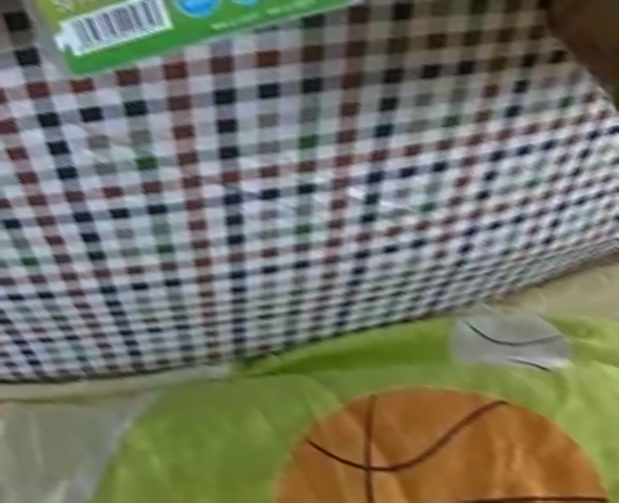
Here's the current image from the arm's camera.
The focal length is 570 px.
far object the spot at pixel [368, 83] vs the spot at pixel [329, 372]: spot at pixel [329, 372]
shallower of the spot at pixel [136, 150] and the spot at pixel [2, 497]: spot at pixel [136, 150]
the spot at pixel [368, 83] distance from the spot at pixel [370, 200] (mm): 60
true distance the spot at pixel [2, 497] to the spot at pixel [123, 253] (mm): 154
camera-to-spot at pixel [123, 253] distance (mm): 214
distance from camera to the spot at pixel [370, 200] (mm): 223
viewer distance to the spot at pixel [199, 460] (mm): 255
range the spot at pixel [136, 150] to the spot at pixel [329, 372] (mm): 164
